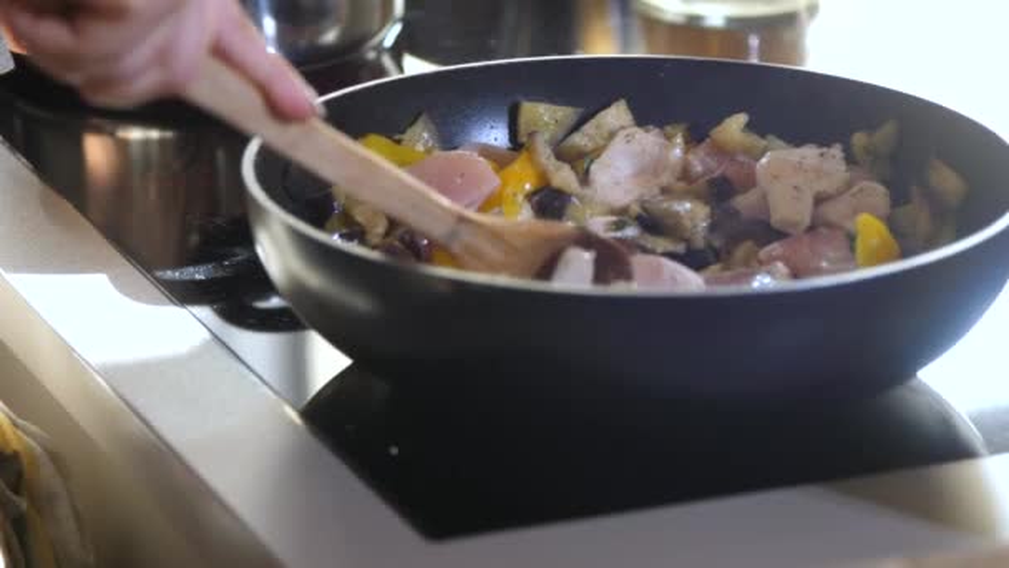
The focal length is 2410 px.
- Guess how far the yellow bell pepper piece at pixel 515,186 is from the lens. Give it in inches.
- 37.3 in
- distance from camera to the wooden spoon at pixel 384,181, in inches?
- 32.2 in
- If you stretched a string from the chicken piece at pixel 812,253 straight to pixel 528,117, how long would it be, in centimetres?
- 15.5 cm
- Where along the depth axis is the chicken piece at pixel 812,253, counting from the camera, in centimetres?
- 89.4 cm
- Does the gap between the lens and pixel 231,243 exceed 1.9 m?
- nope
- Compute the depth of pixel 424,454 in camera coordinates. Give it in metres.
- 0.833 m
